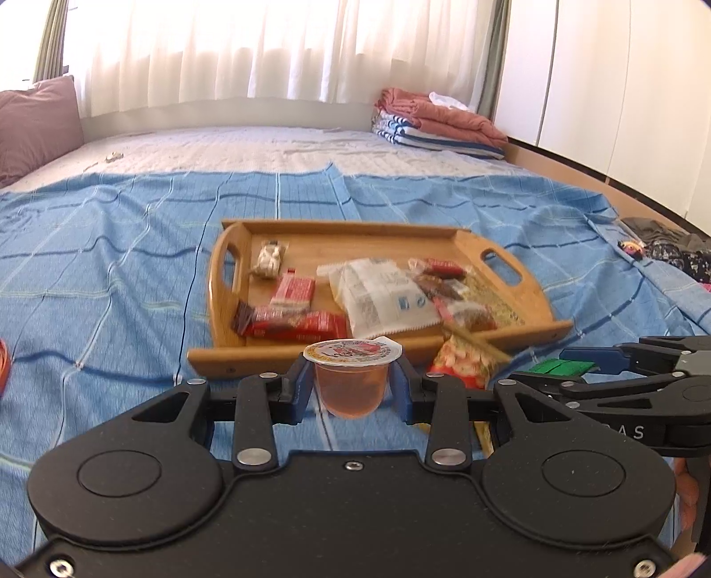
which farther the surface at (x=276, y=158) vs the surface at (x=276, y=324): The surface at (x=276, y=158)
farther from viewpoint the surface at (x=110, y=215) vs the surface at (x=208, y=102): The surface at (x=208, y=102)
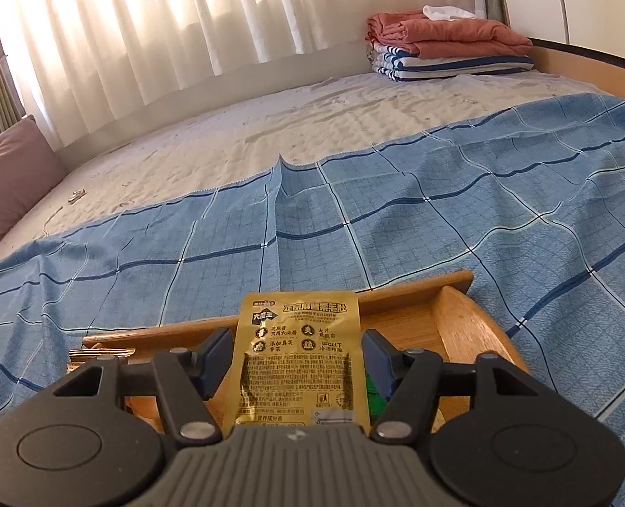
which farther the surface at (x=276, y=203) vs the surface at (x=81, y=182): The surface at (x=81, y=182)
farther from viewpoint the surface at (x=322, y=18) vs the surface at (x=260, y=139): The surface at (x=322, y=18)
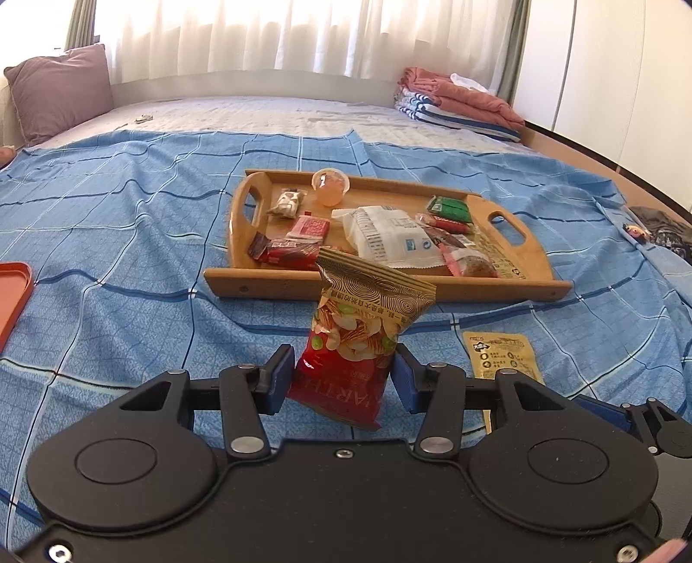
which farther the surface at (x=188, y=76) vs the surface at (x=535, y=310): The surface at (x=188, y=76)
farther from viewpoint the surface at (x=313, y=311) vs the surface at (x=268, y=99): The surface at (x=268, y=99)
